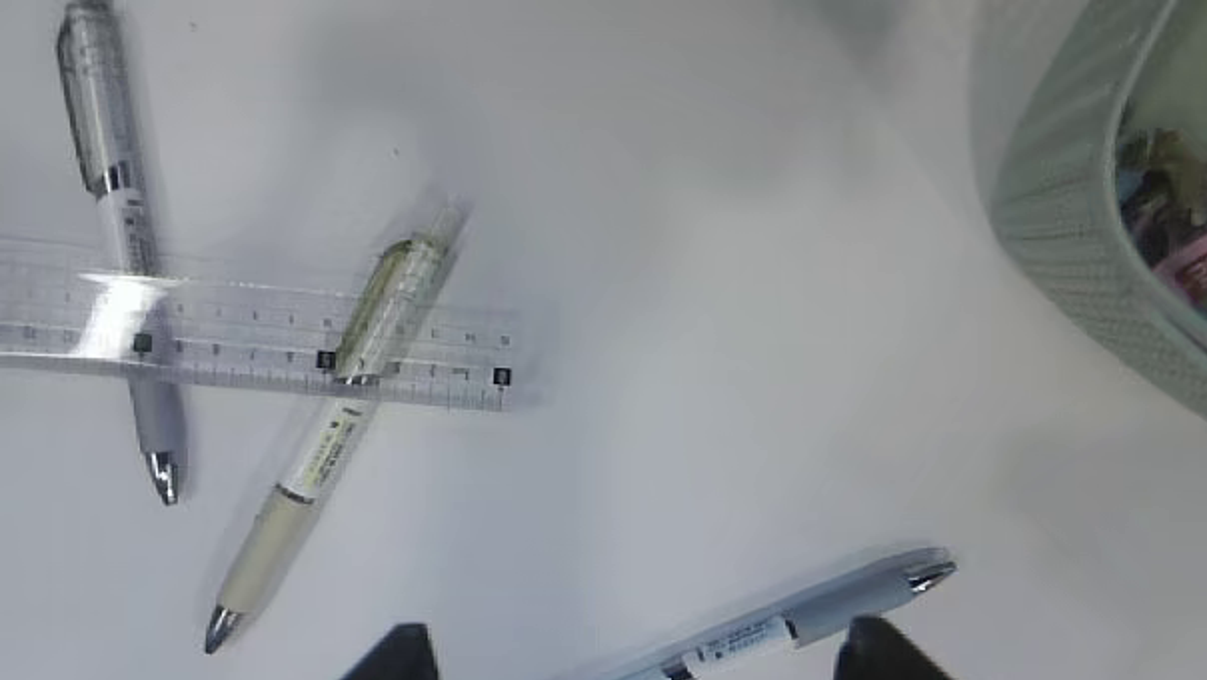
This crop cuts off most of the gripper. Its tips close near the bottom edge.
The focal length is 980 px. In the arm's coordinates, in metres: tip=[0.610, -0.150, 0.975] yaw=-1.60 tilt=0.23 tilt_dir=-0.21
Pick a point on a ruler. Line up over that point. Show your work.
Ruler: at (242, 335)
Where the gripper would land: (596, 407)
Error right in the image: about -0.101 m
Error up in the image: about 0.023 m
Image right, in the arm's axes = (cos(yaw), sin(yaw)) = (cos(-1.60), sin(-1.60)) = (-0.029, -1.000)
Image up, in the arm's axes = (-sin(yaw), cos(yaw)) = (1.000, -0.029)
Move = error right * image right + error up * image up = -0.101 * (-0.029, -1.000) + 0.023 * (1.000, -0.029) = (0.026, 0.100) m
Target = tip + move = (0.610, -0.150) + (0.026, 0.100) = (0.636, -0.050) m
Distance to move = sqrt(0.026^2 + 0.100^2) = 0.103 m
Lined up before the move (within 0.02 m)? 0.103 >= 0.02, so no
